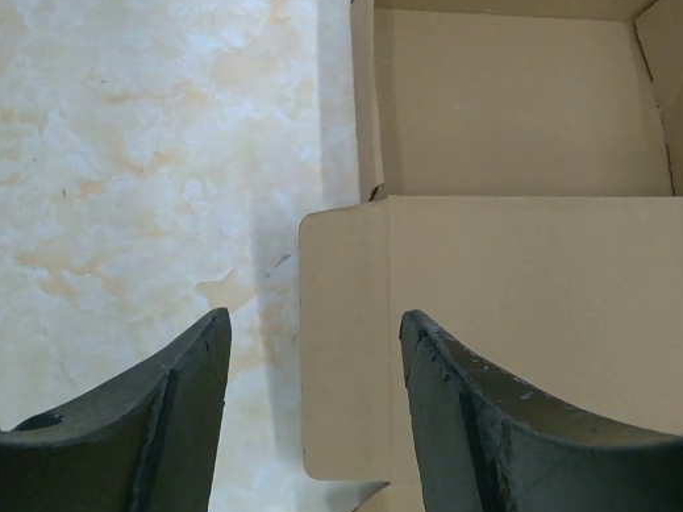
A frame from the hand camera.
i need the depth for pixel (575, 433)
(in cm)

6.7 centimetres or so.

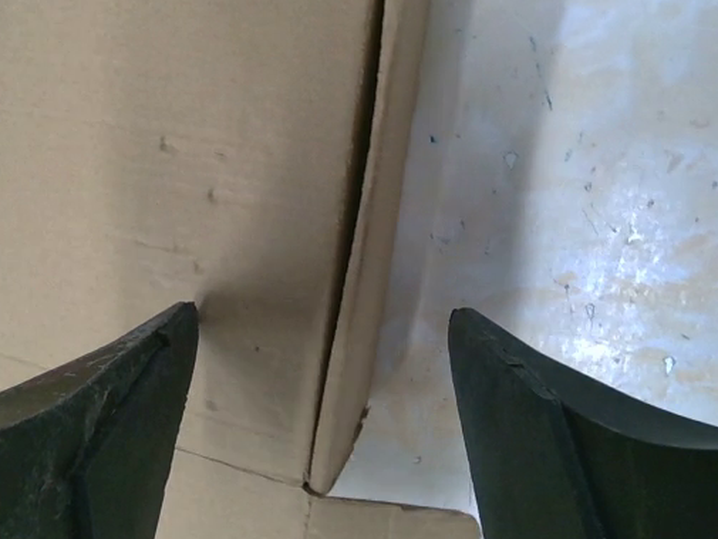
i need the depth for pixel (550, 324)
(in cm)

19.2 centimetres or so.

